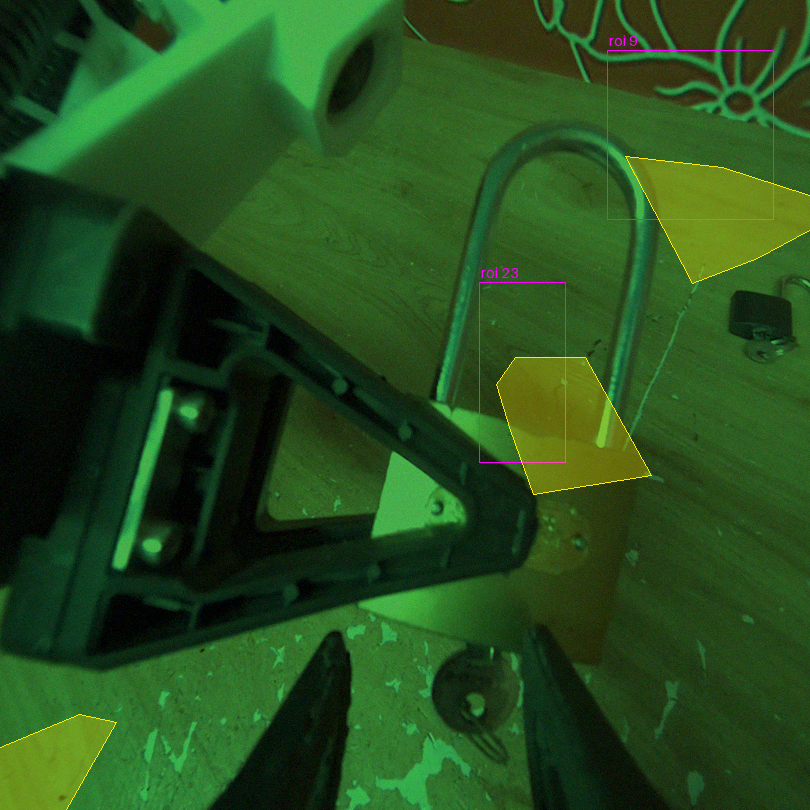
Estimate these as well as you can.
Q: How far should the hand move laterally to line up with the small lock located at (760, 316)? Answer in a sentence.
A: Measured left/right from the fingertips, the small lock located at (760, 316) sits 20.1 cm to the right.
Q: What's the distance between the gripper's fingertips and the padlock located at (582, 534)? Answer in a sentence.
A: Measured at the fingertips, my distance to the padlock located at (582, 534) is 4.0 cm.
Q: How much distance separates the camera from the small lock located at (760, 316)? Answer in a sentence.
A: The estimated depth of the small lock located at (760, 316) from the camera is 27.6 cm.
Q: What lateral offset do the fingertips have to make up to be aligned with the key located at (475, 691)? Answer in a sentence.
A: The side-to-side move that centers the gripper on the key located at (475, 691) is 1.0 cm to the right.
